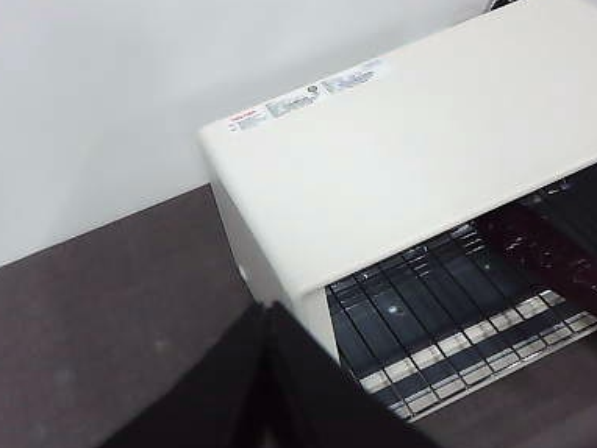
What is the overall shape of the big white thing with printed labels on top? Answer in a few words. A rectangular box
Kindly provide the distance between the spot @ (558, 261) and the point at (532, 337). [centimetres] approx. 8.4 cm
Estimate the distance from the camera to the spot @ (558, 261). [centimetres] approx. 55.5 cm
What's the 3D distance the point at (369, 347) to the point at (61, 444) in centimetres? approx. 28.9 cm
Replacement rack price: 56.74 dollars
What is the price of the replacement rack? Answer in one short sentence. The replacement rack costs 56.74 dollars.
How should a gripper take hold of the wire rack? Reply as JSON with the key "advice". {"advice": "Grip the front bar firmly and pull it straight and slowly, without bending the thin wires."}
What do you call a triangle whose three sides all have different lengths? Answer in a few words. A scalene triangle
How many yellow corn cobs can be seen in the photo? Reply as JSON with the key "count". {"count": 0}
